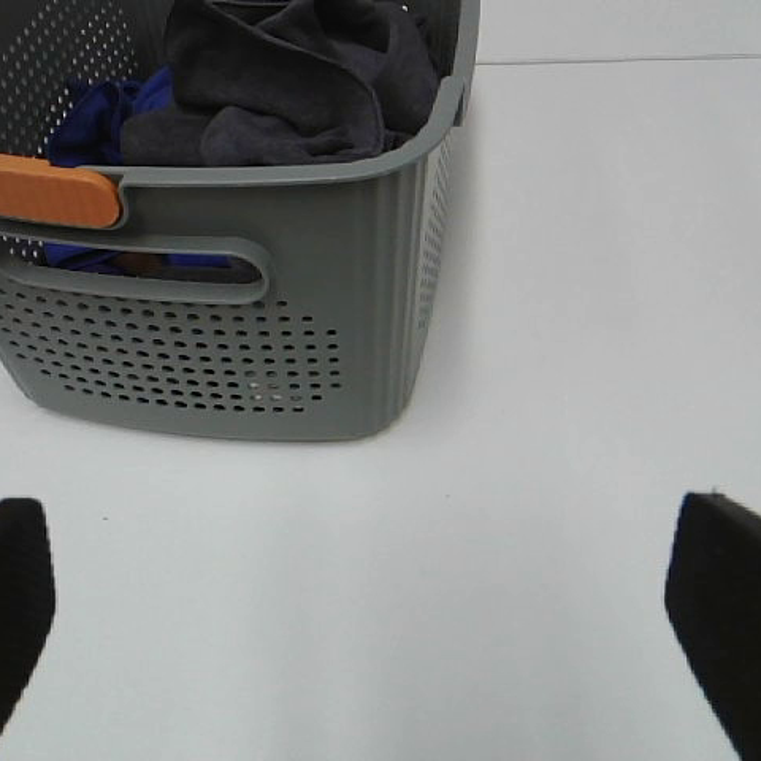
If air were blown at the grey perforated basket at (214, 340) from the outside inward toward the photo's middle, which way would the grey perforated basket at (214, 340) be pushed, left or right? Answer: right
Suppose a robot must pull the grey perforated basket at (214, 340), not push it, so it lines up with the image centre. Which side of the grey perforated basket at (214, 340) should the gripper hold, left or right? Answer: right
